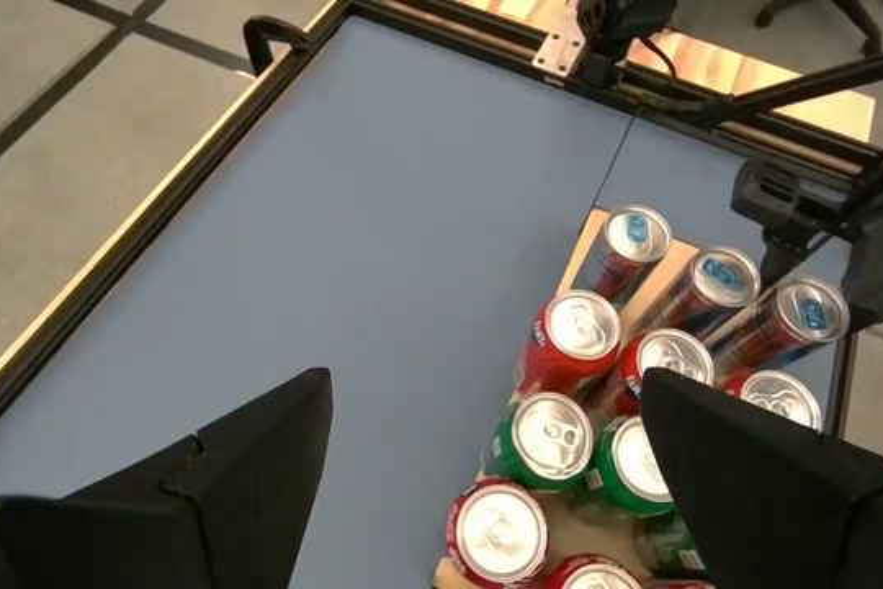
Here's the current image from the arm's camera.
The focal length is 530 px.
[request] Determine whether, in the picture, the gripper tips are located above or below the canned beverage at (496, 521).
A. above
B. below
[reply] A
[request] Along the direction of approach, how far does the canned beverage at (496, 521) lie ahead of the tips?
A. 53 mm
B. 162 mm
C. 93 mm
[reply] B
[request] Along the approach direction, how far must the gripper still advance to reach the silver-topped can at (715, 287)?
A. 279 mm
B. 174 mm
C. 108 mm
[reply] A
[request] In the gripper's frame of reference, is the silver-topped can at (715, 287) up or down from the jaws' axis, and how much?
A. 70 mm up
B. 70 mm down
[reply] B
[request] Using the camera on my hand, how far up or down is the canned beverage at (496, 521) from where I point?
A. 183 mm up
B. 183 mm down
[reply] B
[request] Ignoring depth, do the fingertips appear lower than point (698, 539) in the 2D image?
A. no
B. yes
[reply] A
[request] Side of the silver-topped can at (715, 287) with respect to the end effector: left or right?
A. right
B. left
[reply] A
